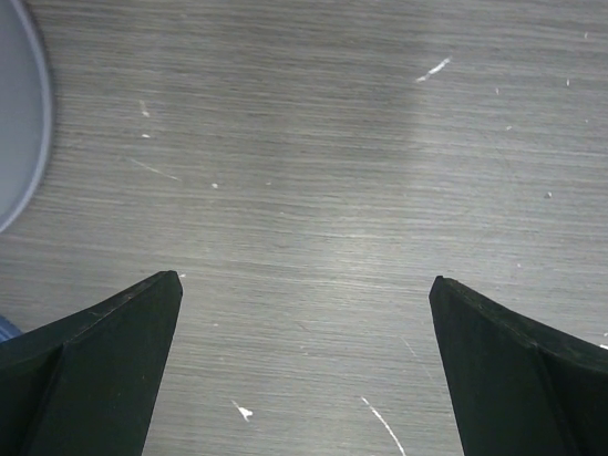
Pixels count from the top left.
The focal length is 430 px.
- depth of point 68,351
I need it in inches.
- approximately 3.2 inches
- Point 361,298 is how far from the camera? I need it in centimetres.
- approximately 31.5 centimetres
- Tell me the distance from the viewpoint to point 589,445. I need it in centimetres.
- approximately 6.5 centimetres
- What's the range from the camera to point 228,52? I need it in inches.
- approximately 10.6 inches
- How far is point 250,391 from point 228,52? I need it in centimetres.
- approximately 25.1 centimetres
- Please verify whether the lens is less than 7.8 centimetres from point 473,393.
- no
